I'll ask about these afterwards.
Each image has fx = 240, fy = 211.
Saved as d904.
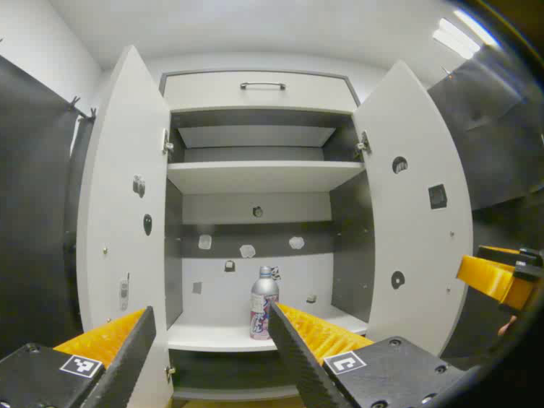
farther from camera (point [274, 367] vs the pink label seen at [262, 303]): point [274, 367]
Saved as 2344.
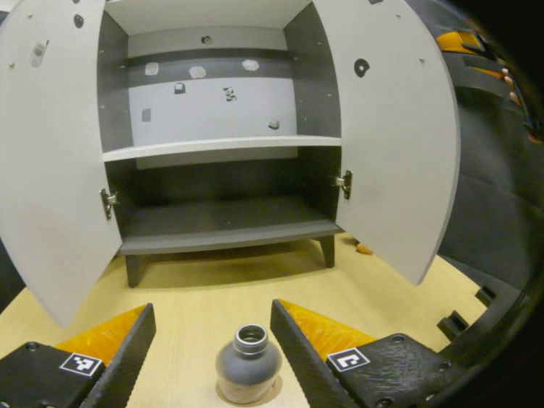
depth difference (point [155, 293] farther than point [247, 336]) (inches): 9.5
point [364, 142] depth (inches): 14.2
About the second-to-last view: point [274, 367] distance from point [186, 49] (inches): 91.7
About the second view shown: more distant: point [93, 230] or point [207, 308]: point [207, 308]
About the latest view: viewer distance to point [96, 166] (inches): 10.9
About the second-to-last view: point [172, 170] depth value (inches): 18.4
